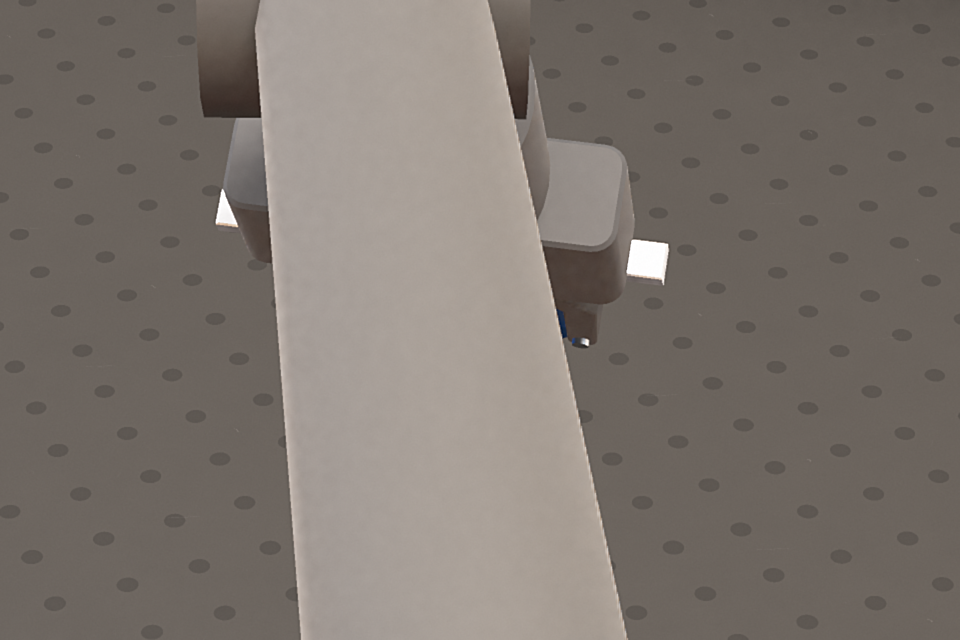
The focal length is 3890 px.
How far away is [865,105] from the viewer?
9.878 feet

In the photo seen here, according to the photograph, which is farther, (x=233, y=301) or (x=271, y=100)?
(x=233, y=301)

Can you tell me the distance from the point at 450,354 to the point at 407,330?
1.1 cm

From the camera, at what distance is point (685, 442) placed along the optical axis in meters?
2.681

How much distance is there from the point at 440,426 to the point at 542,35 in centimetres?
250.2

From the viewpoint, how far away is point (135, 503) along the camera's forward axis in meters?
2.623

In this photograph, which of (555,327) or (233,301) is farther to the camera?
(233,301)

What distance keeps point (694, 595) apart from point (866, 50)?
0.670 meters

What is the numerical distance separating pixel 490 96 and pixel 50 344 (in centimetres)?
205.9

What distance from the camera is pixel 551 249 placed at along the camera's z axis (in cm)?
94.0

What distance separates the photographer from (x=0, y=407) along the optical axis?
2.703m

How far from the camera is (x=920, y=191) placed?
9.583 ft

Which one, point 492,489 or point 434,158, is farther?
point 434,158

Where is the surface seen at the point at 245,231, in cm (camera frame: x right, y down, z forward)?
(-5.8, -2.2, 96.6)

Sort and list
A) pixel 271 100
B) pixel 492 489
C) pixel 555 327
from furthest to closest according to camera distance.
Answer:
1. pixel 271 100
2. pixel 555 327
3. pixel 492 489

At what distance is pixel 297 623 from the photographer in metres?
2.529

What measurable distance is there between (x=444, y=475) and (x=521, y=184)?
12.8cm

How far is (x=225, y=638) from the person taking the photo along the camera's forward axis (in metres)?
2.517

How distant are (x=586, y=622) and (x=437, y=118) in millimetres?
166

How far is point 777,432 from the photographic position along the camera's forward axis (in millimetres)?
2691

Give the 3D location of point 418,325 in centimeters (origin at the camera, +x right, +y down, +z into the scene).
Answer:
(-1.0, 0.1, 62.4)

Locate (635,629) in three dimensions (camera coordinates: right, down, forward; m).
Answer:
(0.101, 0.201, 2.529)

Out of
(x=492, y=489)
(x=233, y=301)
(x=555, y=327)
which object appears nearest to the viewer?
(x=492, y=489)
